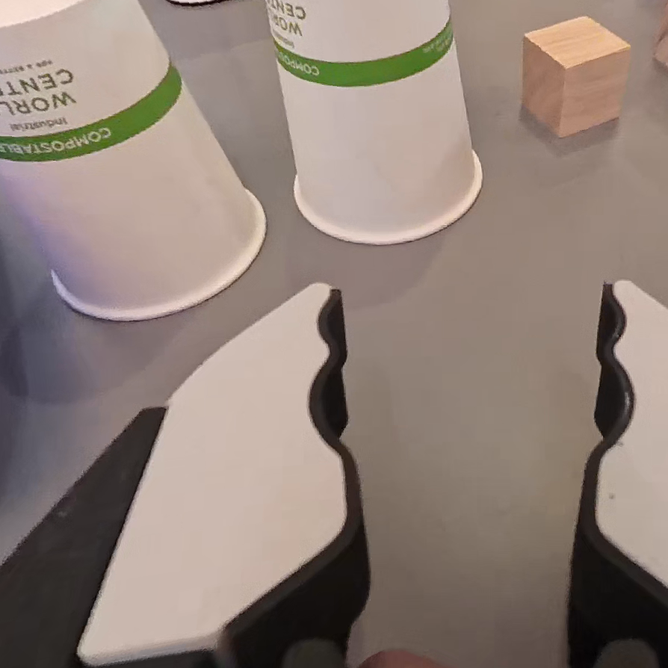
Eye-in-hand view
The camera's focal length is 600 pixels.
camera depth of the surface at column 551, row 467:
0.187 meters.
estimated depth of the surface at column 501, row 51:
0.351 meters.
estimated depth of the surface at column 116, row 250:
0.246 meters.
